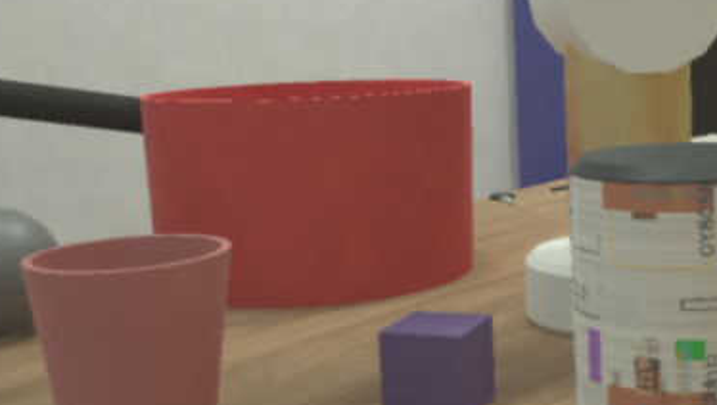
Query: How far away does the pot at (x=265, y=171) sit from the point where this was shot?
Result: 672 mm
Query: How far away does the can at (x=687, y=327) sit from the point where this was shot?
Result: 352 mm
Query: How far away does pixel (x=169, y=342) sit from the point where this was shot?
Result: 431 mm
Query: How far away does pixel (x=608, y=240) sit from the point where this was shot?
Result: 362 mm
Query: How far away does pixel (x=346, y=396) sit from the point where this was shot?
Result: 519 mm
Query: How far away does pixel (x=648, y=404) sit from the point where this was shot?
Result: 361 mm
